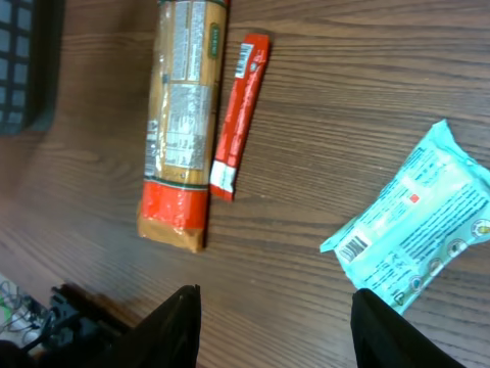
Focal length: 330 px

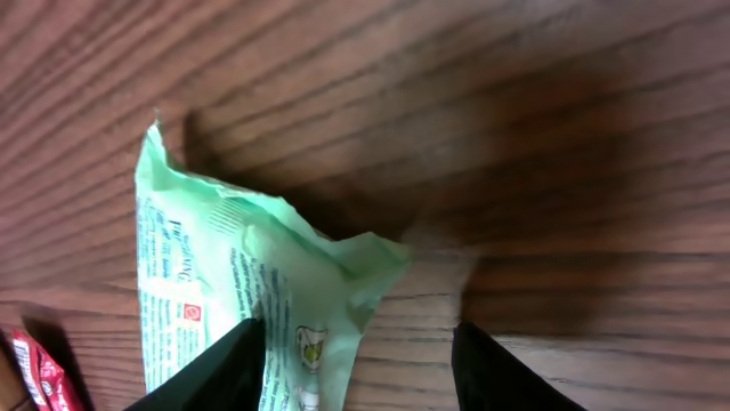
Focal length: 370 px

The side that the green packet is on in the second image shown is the left.
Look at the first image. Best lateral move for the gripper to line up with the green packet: right.
